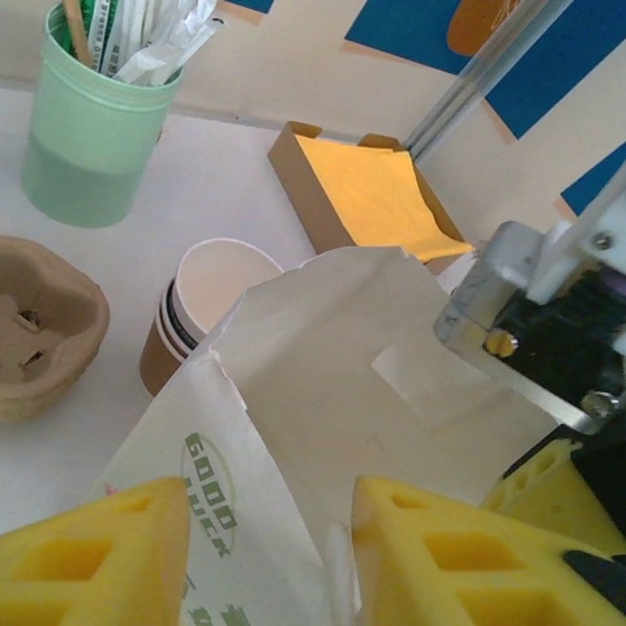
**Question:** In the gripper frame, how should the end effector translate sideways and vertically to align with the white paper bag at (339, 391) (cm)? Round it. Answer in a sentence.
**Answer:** The in-plane displacement from the gripper axis to the white paper bag at (339, 391) amounts to 4 cm to the right and 8 cm down.

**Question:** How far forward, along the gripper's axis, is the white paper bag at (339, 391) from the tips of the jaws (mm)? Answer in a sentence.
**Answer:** To be level with the white paper bag at (339, 391), the gripper must still advance 149 mm.

